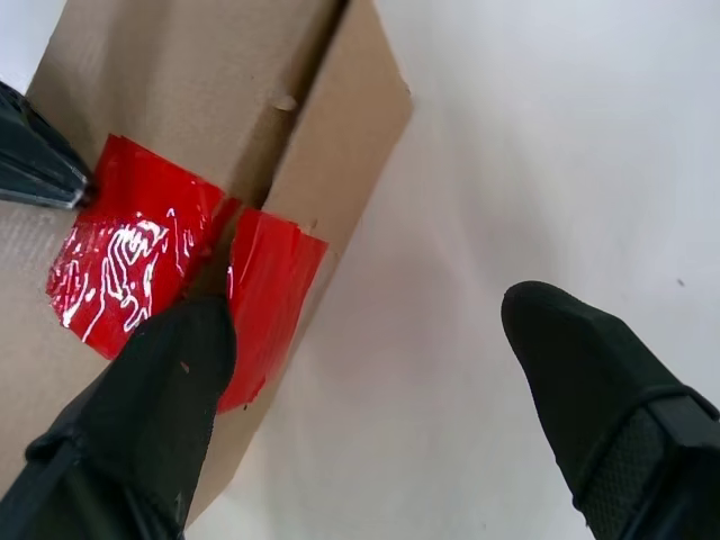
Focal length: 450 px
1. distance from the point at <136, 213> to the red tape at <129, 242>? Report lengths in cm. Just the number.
0.7
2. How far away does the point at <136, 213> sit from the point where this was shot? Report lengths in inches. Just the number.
4.1
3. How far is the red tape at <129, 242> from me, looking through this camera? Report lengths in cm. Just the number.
10.2
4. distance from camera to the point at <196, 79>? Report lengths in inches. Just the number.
4.1
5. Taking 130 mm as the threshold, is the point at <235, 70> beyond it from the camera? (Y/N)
N.
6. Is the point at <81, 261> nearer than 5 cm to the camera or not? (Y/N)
N.
